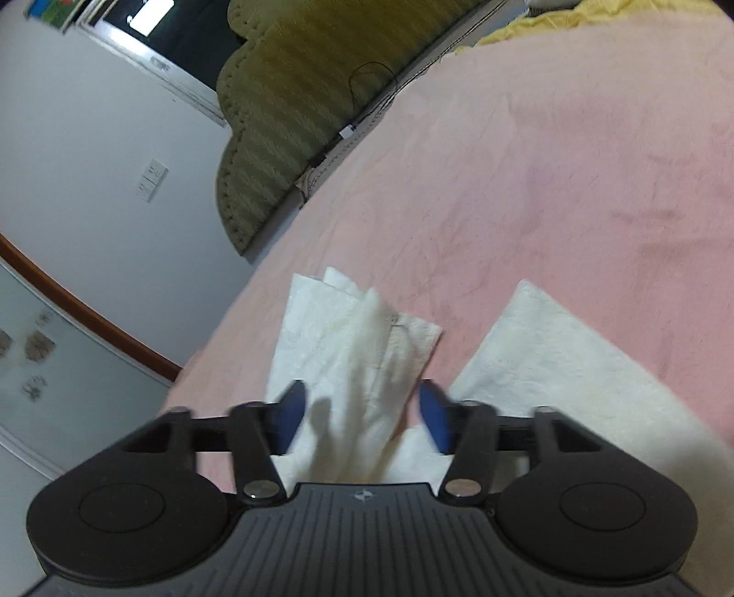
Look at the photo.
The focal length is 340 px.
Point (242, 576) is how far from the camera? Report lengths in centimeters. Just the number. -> 4
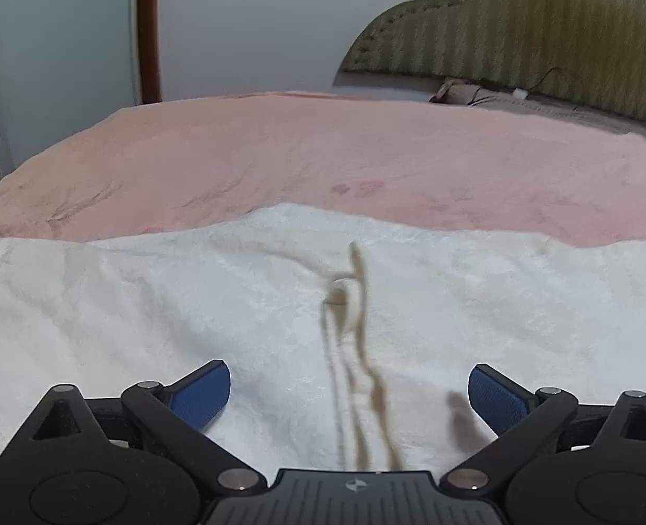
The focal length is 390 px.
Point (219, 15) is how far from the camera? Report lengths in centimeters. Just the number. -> 125
